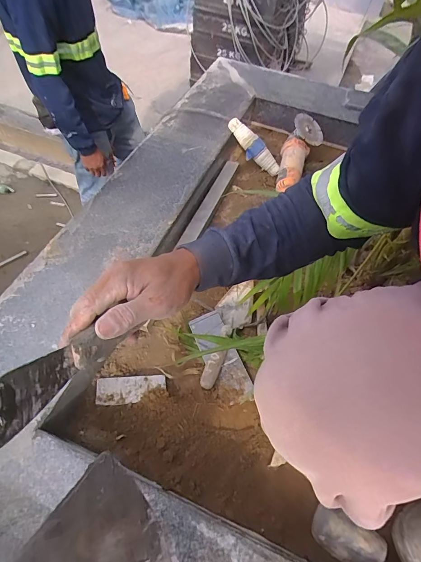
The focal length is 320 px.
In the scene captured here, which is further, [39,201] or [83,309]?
[39,201]

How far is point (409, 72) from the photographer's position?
0.210 m

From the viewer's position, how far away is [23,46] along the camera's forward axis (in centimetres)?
105.4

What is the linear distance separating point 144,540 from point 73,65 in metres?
1.425

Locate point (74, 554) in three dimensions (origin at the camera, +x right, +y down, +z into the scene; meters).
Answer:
(-0.085, 0.172, 0.203)

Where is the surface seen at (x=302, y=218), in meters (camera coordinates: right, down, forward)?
(0.106, -0.072, 0.372)

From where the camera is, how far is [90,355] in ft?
0.873

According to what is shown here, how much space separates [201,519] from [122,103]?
1588mm

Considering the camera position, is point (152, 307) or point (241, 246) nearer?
point (152, 307)

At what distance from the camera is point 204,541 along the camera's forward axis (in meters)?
0.434

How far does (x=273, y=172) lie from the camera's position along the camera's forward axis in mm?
993

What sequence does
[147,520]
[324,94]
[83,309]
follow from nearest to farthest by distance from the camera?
[147,520], [83,309], [324,94]

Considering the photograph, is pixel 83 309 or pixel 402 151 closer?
pixel 402 151

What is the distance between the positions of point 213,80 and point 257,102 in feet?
0.587

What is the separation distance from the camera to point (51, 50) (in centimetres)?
109.0

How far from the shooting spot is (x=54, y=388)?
0.808 feet

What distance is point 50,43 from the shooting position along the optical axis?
3.378 feet

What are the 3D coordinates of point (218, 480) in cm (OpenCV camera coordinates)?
(1.5, 34.6, 56.3)

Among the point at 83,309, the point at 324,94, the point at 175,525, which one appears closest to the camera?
the point at 83,309

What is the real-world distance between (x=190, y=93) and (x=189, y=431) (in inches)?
40.12

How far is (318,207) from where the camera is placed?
1.226 feet

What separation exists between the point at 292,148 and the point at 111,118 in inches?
35.03

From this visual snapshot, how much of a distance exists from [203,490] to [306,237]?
0.460 metres
